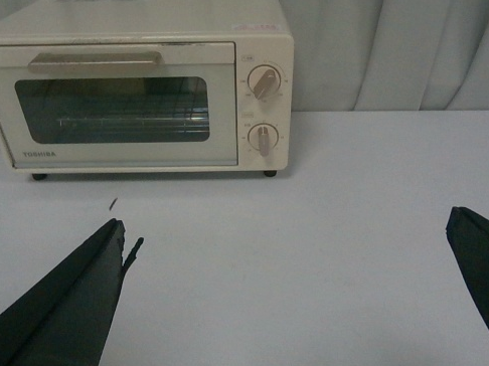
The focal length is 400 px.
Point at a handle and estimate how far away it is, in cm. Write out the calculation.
Pixel: (46, 61)
Opposite edges: (28, 63), (159, 61)
Apparent span = √((159 - 28)² + (63 - 61)²) = 131 px
Real span ≈ 13.2 cm
Distance = focal length × real span / apparent span = 400 × 13.2 / 131 = 40.3 cm
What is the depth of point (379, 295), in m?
0.381
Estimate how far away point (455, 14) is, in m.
0.590
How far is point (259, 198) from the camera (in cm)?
50.5
